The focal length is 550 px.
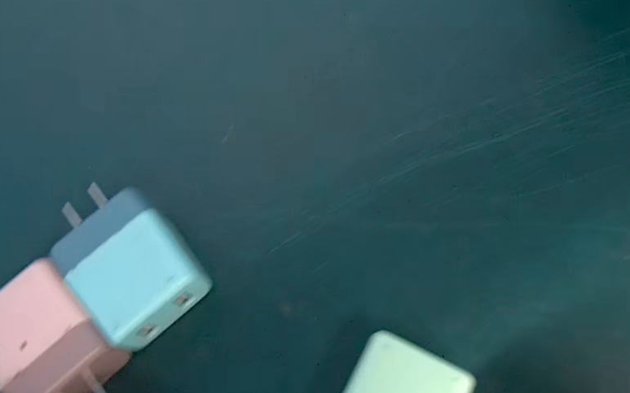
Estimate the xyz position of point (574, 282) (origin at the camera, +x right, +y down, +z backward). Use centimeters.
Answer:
(10.3, 3.3, -20.4)

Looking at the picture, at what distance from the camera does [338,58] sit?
0.249m

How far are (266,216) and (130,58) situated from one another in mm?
96

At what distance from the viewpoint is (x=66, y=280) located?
213mm

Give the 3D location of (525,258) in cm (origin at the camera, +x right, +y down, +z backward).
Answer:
(8.5, 2.4, -21.0)

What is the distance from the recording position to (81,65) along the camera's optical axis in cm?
26.9

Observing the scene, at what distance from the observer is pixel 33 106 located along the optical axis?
26.8 cm

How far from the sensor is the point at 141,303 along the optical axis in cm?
20.5

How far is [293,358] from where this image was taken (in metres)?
0.215

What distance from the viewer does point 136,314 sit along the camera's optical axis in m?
0.205

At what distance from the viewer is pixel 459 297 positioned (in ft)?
0.690

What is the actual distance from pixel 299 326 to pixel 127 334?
0.063 m

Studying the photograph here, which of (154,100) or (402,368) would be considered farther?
(154,100)

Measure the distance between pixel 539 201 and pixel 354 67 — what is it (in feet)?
0.317

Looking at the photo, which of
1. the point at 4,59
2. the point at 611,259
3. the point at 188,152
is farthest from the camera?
the point at 4,59

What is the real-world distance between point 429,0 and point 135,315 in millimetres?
174

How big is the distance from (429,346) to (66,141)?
178 millimetres

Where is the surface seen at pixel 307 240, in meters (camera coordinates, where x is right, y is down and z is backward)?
(-0.002, 0.018, -0.228)

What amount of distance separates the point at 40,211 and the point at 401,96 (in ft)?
0.529

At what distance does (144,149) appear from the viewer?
0.827 feet

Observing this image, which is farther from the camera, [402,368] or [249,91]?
[249,91]

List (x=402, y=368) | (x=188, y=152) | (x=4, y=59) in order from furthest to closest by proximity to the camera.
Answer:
(x=4, y=59) > (x=188, y=152) > (x=402, y=368)

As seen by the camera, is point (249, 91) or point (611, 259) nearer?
point (611, 259)
